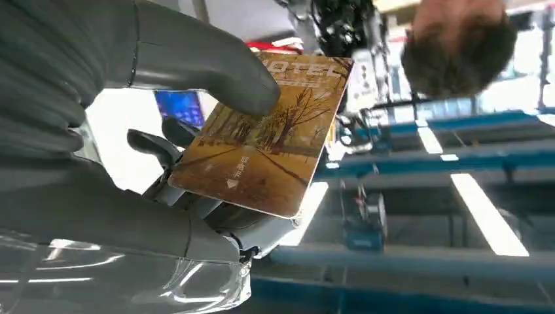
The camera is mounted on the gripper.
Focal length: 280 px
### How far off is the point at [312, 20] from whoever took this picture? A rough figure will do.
1.7 m

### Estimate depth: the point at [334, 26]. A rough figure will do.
1.7 m

